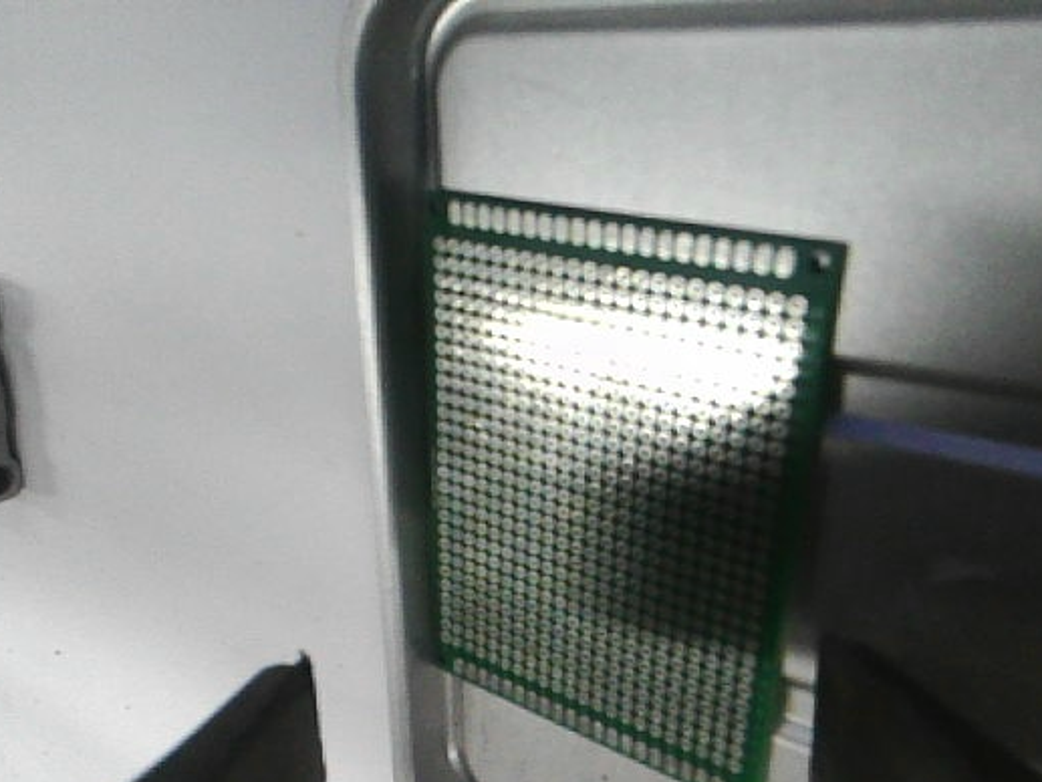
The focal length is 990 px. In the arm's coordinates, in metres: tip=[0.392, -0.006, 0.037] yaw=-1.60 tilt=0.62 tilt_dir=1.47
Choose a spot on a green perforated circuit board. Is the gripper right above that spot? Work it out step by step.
Green perforated circuit board: at (629, 363)
Going straight down, the gripper lands at: (685, 637)
Gap right in the image ≈ -0.007 m
Gap up in the image ≈ 0.039 m
Image right, in the arm's axes = (cos(yaw), sin(yaw)) = (cos(-1.60), sin(-1.60)) = (-0.029, -1.000)
Image up, in the arm's axes = (-sin(yaw), cos(yaw)) = (1.000, -0.029)
Move = gap right × image right + gap up × image up = -0.007 × (-0.029, -1.000) + 0.039 × (1.000, -0.029) = (0.039, 0.006) m
Goal = tip + move = (0.392, -0.006) + (0.039, 0.006) = (0.431, 0.000) m
Length of the move = √(0.039² + 0.006²) = 0.039 m
Lined up (within 0.02 m)? 0.039 ≥ 0.02, so no
